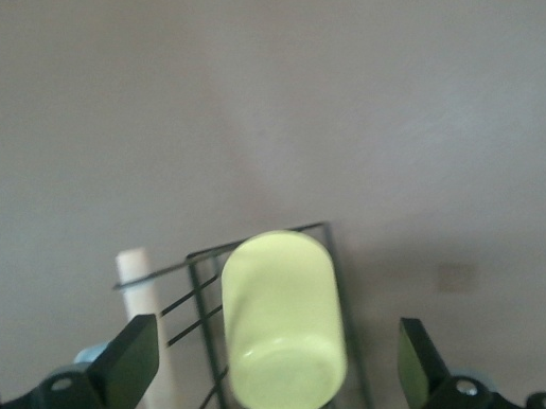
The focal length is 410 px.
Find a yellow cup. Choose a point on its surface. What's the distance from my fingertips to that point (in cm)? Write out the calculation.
Where the fingertips would meet: pixel (282, 326), depth ~ 16.4 cm
Yellow cup: pixel (283, 322), depth ~ 17.7 cm
Forward = object depth - fingertip depth = 17.7 - 16.4 = 1.3 cm
Right of the fingertips ~ 0.0 cm
Down from the fingertips ~ 0.3 cm
Total distance = sqrt(forward**2 + right**2 + down**2) = sqrt(1.3**2 + 0.0**2 + 0.3**2) = 1.3 cm
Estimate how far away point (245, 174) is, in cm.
36.6
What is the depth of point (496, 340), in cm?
31.5
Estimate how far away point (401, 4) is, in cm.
33.9
